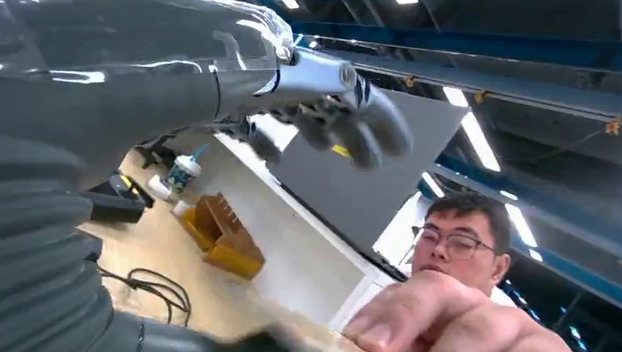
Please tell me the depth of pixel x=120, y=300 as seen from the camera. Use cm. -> 48.9 cm
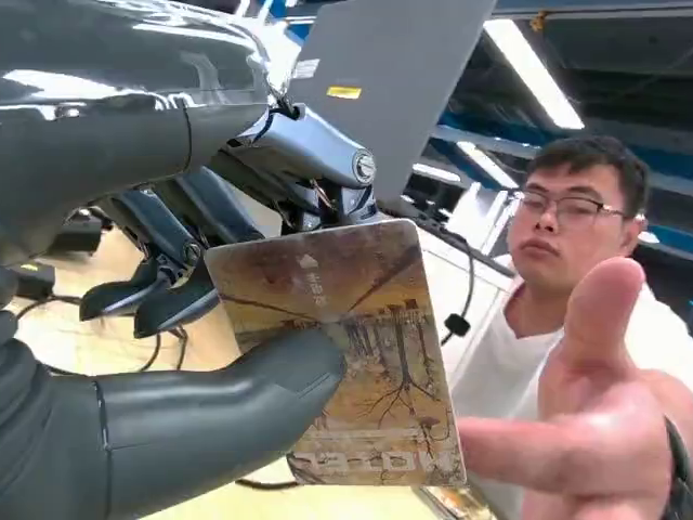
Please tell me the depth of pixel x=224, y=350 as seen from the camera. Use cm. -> 62.9 cm
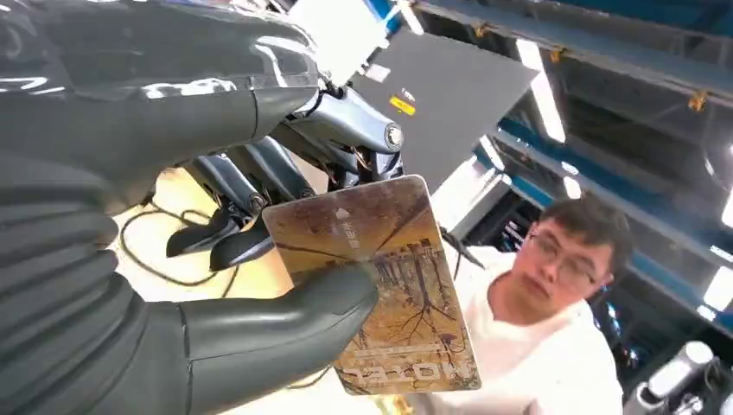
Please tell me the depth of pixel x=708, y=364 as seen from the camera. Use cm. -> 154.7 cm
